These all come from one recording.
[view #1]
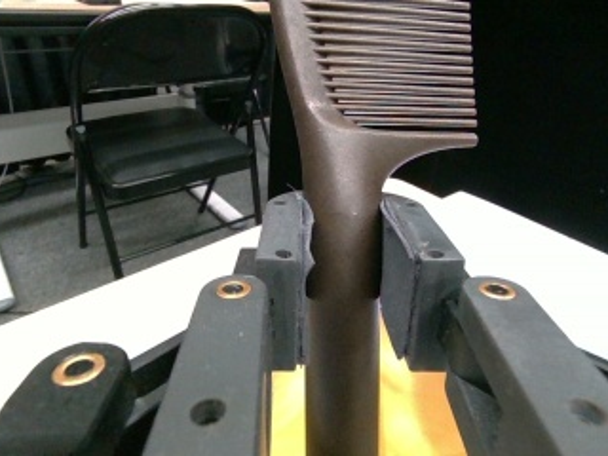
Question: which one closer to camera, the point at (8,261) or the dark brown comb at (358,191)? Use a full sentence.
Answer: Of the point at (8,261) and the dark brown comb at (358,191), the camera is closer to the dark brown comb at (358,191).

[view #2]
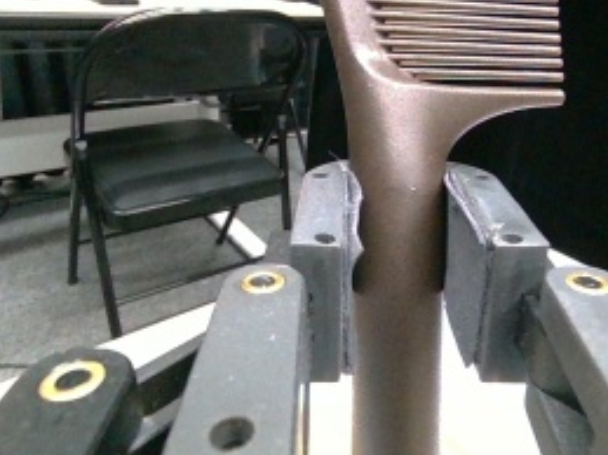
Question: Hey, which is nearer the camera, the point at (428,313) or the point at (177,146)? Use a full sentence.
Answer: Between the point at (428,313) and the point at (177,146), the lens is nearest to the point at (428,313).

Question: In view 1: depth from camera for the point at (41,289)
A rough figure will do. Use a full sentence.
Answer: As far as I can tell, the point at (41,289) is 1.17 m from the camera.

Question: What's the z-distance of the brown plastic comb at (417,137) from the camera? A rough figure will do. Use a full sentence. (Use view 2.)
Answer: The estimated depth of the brown plastic comb at (417,137) from the camera is 0.10 m.

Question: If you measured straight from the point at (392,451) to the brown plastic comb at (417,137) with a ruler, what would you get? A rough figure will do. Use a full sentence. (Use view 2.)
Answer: distance from the point at (392,451) to the brown plastic comb at (417,137) is roughly 0.07 m

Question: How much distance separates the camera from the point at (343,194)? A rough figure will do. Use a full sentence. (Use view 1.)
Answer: The point at (343,194) is at a depth of 0.10 m.

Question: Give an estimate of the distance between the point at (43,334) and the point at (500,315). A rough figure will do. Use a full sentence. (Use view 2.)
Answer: distance from the point at (43,334) to the point at (500,315) is roughly 1.34 m

